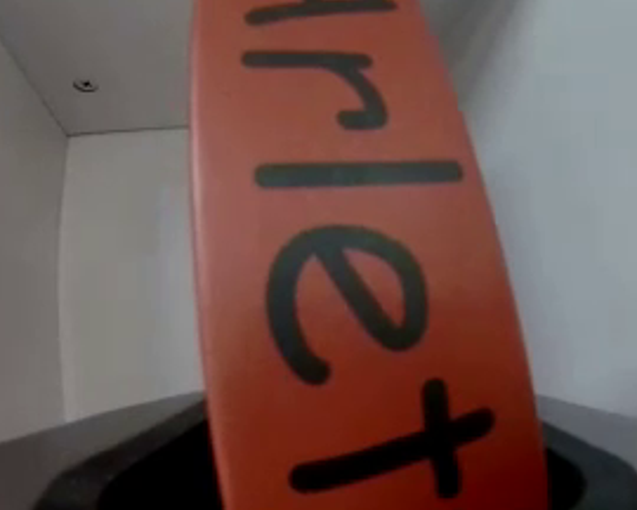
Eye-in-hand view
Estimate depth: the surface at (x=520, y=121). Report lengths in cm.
Around 14.3 cm.

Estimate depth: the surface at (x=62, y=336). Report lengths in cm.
Around 20.3 cm.

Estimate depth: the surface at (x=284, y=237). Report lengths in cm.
Around 6.8 cm.

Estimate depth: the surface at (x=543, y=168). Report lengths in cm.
Around 13.5 cm.

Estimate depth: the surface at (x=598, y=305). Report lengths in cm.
Around 11.7 cm.

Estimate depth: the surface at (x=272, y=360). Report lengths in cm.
Around 6.4 cm.

